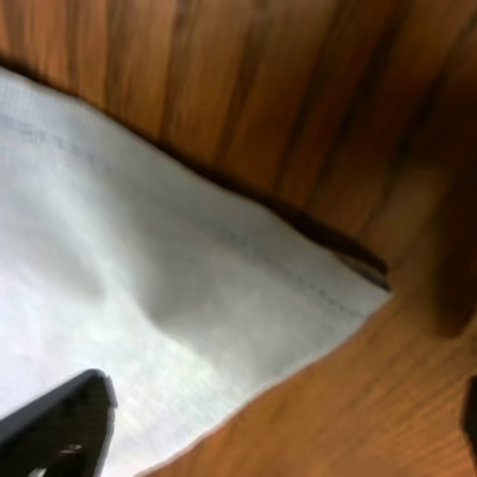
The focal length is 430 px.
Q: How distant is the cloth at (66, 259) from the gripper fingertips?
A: Roughly 6.4 centimetres.
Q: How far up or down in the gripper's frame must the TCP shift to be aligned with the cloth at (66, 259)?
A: Up by 2.1 centimetres.
